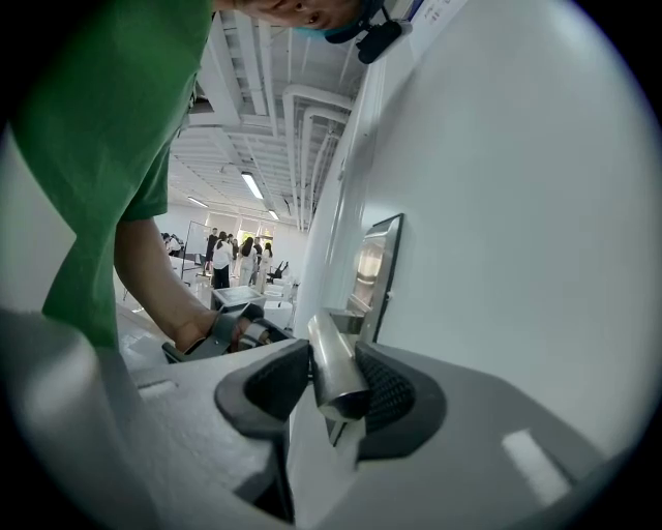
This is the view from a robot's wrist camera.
The estimated depth of the spot at <384, 342> from the camera is 15cm.
The camera sees the spot at <295, 164> at a depth of 187cm.
Checking the spot at <460, 240> against the spot at <382, 295>, the farther from the camera turns out to be the spot at <382, 295>.
Along the camera's viewing axis, the spot at <272, 149> is 178cm out.
In terms of distance to the camera, between the spot at <367, 131> and the spot at <404, 125> the larger belongs to the spot at <367, 131>.
The estimated distance from the spot at <367, 131> to the spot at <272, 149> is 212cm.
